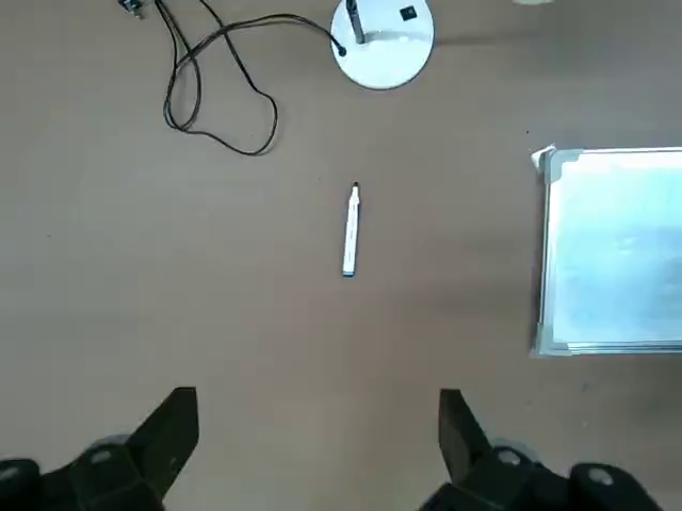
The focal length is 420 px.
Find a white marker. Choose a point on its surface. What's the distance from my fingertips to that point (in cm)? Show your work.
Where the fingertips would meet: pixel (320, 395), depth ≈ 15.6 cm
White marker: pixel (354, 202), depth ≈ 59.4 cm
Forward = object depth - fingertip depth = 59.4 - 15.6 = 43.8 cm
Right of the fingertips ≈ 2.5 cm
Down from the fingertips ≈ -13.5 cm
Total distance = sqrt(forward^2 + right^2 + down^2) = sqrt(43.8^2 + 2.5^2 + (-13.5)^2) = 45.9 cm
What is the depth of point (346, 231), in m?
0.60
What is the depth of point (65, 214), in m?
0.62
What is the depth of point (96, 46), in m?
0.58
